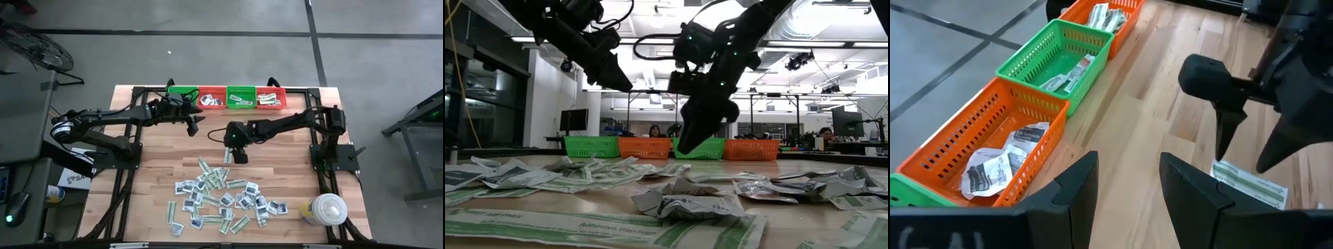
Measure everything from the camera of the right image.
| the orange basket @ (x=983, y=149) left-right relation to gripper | left |
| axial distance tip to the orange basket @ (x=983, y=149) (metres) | 0.16 |
